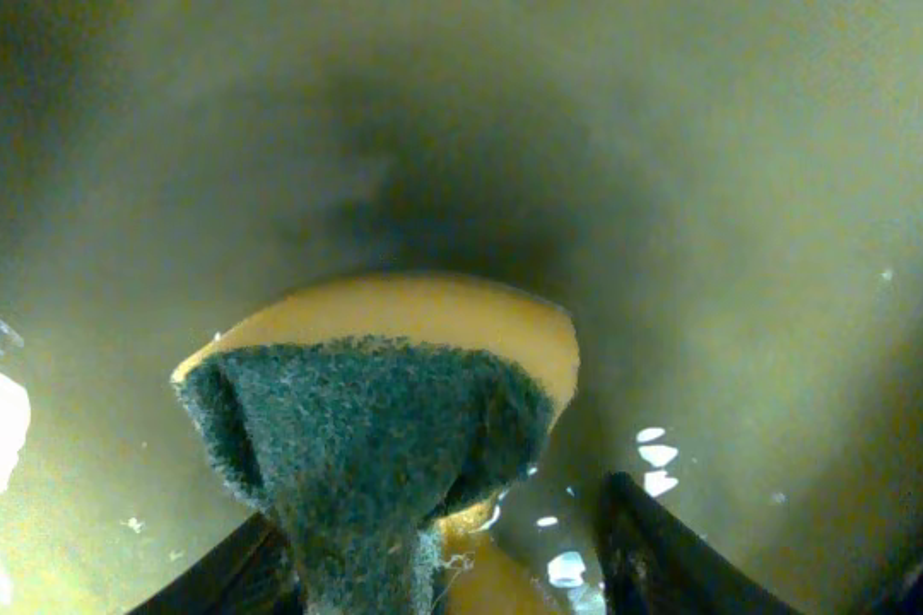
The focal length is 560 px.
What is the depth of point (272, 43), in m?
0.080
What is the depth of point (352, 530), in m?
0.068
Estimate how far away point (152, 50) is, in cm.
8.0
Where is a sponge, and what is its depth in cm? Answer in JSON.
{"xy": [376, 400], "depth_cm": 6.5}
